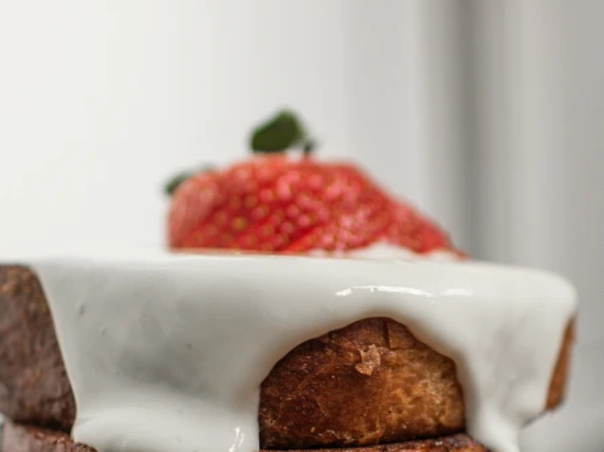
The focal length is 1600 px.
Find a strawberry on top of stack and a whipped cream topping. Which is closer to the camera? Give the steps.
Strawberry on top of stack: at (292, 204), depth ~ 26.0 cm
Whipped cream topping: at (254, 313), depth ~ 22.9 cm
Depths: 22.9 < 26.0
Closer to the camera: whipped cream topping
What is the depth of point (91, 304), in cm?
23.9
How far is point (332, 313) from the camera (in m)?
0.231
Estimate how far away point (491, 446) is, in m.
0.254
